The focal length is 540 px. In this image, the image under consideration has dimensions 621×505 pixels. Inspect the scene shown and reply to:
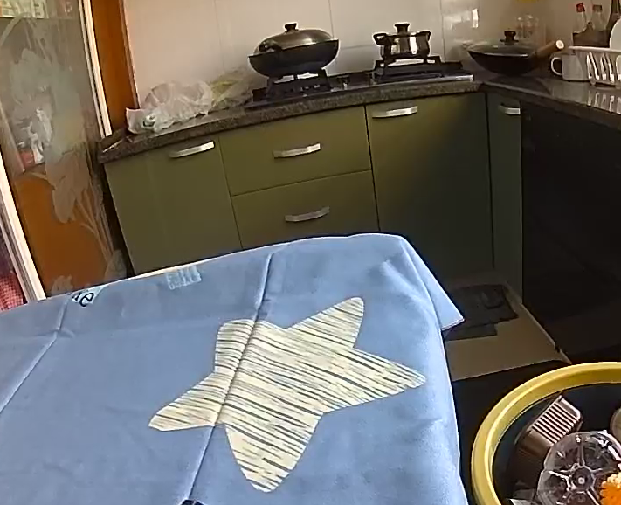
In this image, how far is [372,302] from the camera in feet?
1.640

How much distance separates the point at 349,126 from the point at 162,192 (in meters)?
0.637

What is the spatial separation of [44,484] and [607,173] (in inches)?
42.49

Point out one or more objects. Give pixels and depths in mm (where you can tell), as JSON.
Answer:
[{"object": "brown cup", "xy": [550, 424], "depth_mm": 365}, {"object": "clear plastic cup", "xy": [577, 476]}, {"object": "tablecloth", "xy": [111, 433], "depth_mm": 396}, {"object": "yellow-rimmed dark bin", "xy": [504, 411], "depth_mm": 392}]

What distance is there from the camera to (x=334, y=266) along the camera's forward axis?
55.8 cm

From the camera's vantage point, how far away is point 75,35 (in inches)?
63.29

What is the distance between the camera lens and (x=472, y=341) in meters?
1.598

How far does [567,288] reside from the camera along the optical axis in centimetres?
126.7

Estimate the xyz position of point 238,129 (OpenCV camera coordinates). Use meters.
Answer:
(-0.239, -0.390, 1.677)

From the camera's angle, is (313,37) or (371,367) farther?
(313,37)

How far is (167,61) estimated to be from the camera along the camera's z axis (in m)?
2.072

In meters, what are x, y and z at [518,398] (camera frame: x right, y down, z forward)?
(0.167, 0.117, 0.401)

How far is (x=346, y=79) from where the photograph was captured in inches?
71.70

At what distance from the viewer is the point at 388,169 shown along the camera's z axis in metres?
1.728

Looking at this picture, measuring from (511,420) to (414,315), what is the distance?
0.128 m

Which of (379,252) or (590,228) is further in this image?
(590,228)

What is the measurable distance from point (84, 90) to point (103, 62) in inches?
8.58

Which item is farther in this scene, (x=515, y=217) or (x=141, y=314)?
(x=515, y=217)
